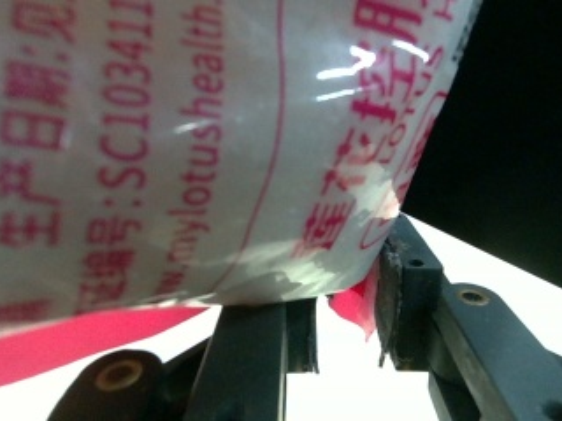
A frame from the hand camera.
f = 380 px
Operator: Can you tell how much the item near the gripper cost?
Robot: No, the photo doesn't show what it cost.
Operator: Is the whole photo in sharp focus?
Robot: No, parts of it are blurry, especially the printing toward the left side.
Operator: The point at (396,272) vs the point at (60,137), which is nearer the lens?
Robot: point at (60,137)
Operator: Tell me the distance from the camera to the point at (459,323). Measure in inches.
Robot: 2.5
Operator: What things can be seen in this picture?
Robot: A shiny white packet with pinkish-red printing, black gripper fingers, some red material, a bright white surface and a dark area at the upper right.
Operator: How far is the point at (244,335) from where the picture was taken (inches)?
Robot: 2.5
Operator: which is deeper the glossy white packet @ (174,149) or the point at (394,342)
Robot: point at (394,342)
